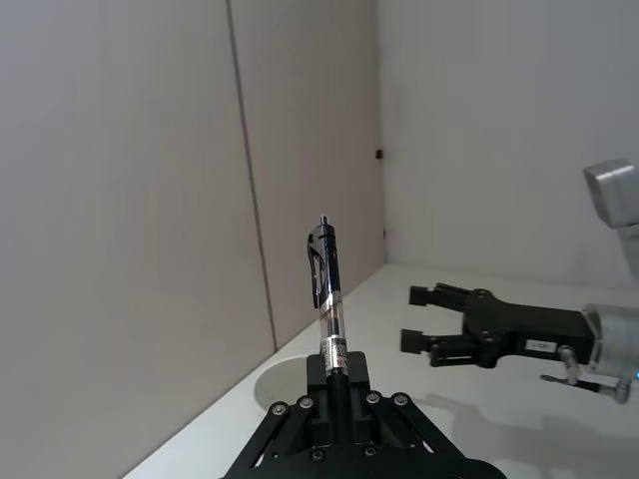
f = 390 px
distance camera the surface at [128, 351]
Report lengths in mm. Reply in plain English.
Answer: The surface at [128, 351] lies at roughly 397 mm from the camera.
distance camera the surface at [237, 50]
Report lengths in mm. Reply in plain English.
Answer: The surface at [237, 50] lies at roughly 484 mm from the camera.
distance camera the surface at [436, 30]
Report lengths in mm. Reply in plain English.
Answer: The surface at [436, 30] lies at roughly 729 mm from the camera.
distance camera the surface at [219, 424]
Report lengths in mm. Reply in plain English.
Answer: The surface at [219, 424] lies at roughly 469 mm from the camera.
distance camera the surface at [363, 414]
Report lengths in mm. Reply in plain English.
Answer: The surface at [363, 414] lies at roughly 142 mm from the camera.
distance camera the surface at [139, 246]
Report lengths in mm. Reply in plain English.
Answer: The surface at [139, 246] lies at roughly 398 mm from the camera.
